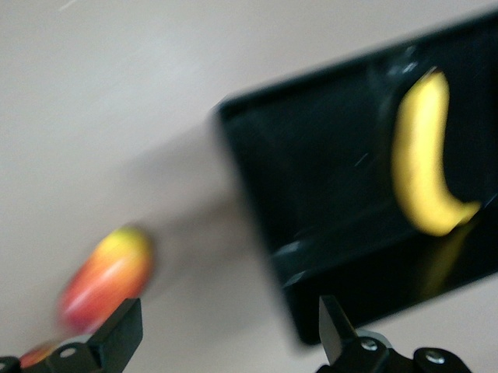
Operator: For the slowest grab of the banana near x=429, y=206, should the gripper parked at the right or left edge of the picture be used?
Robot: Left
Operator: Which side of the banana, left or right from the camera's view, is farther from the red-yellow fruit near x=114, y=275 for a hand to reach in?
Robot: Right
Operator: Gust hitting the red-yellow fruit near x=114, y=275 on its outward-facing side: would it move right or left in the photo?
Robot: Right
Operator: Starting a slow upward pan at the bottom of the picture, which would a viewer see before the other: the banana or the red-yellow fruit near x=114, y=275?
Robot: The red-yellow fruit
